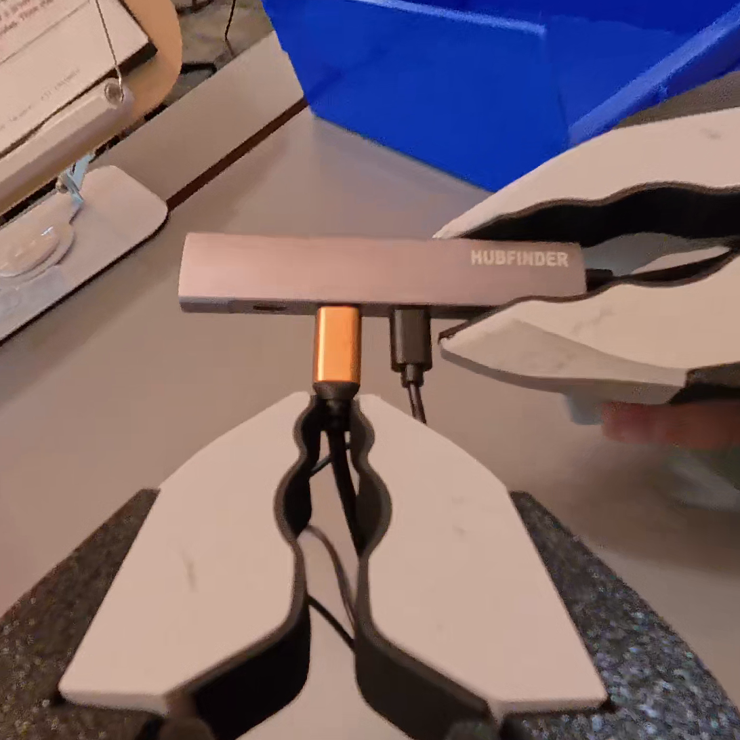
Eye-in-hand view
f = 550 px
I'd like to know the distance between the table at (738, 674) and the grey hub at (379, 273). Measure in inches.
Approximately 6.8 inches

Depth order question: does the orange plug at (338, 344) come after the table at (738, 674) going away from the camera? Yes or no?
No

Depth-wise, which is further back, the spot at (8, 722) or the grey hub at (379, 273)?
The grey hub at (379, 273)

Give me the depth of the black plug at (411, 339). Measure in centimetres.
Approximately 14.2 centimetres

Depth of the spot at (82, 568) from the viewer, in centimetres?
Approximately 7.3 centimetres

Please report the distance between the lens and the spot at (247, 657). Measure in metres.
Approximately 0.062 metres

